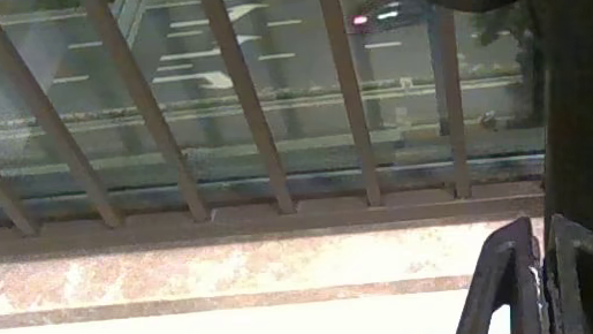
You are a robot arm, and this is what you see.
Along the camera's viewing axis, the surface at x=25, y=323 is 1.174 m out.
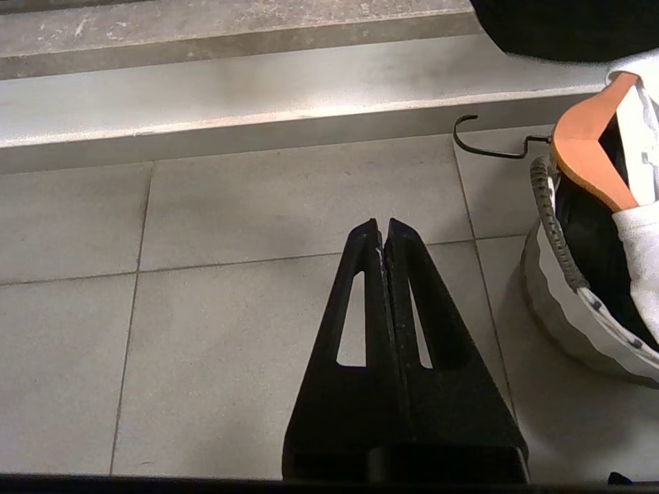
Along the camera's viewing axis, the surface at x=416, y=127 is 0.856 m out.
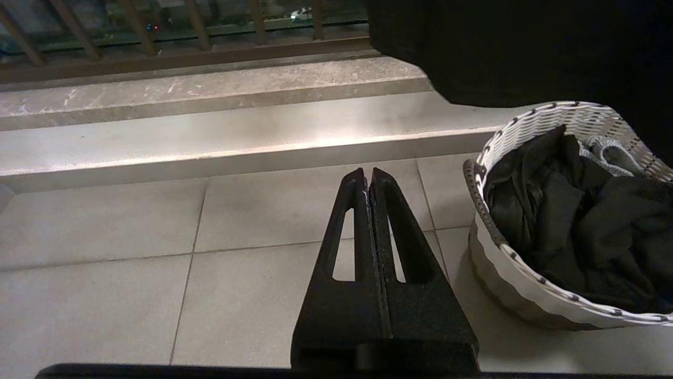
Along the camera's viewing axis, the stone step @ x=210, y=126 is 0.836 m out.
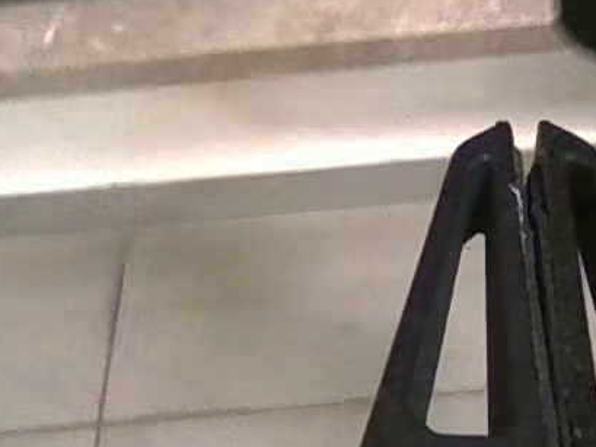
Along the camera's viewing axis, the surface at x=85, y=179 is 1.070 m out.
